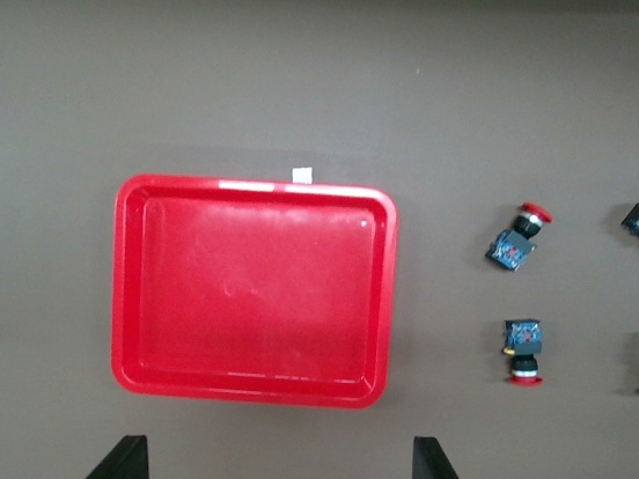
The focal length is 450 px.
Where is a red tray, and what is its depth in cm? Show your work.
Position in the image: (255, 289)
Edge pixels: (114, 284), (392, 299)
Size in the image = √((392 − 114)² + (299 − 284)²) = 278 px
Real size ≈ 33.5 cm
Depth = focal length × real size / size in the image = 450 × 33.5 / 278 = 54.2 cm
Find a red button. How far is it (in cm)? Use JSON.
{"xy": [515, 240], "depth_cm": 53.1}
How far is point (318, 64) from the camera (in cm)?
53.4
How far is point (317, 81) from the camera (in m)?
0.536
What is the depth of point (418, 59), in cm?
53.0
